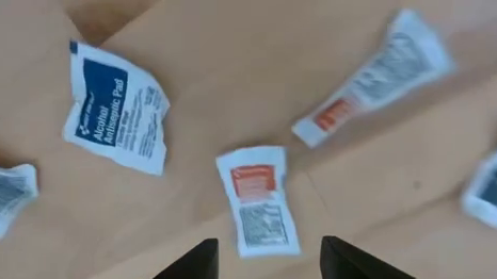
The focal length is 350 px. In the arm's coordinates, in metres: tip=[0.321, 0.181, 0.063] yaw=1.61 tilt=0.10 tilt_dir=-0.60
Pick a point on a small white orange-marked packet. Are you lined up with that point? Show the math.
Small white orange-marked packet: pixel (259, 200)
Spot straight below the gripper: (264, 175)
Error right in the image ≈ -0.002 m
Error up in the image ≈ -0.014 m
Image right, in the arm's axes = (cos(yaw), sin(yaw)) = (cos(1.61), sin(1.61)) = (-0.039, 0.999)
Image up, in the arm's axes = (-sin(yaw), cos(yaw)) = (-0.999, -0.039)
Move = error right × image right + error up × image up = -0.002 × (-0.039, 0.999) + (-0.014) × (-0.999, -0.039) = (0.014, -0.001) m
New position = tip + move = (0.321, 0.181) + (0.014, -0.001) = (0.335, 0.180) m
Distance to move = √(0.014² + (-0.001)²) = 0.014 m
Lined up (within 0.02 m)? 0.014 < 0.02, so yes
